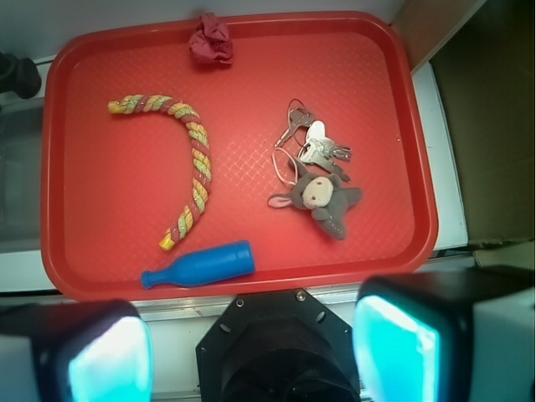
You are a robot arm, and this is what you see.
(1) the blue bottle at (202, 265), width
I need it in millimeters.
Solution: 31
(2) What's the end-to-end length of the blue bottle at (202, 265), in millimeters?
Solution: 109
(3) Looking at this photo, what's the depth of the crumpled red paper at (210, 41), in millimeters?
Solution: 271
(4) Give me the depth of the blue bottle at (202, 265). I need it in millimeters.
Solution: 253
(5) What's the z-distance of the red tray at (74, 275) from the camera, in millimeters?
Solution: 269
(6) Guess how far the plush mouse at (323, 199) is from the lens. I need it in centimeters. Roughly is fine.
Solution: 25
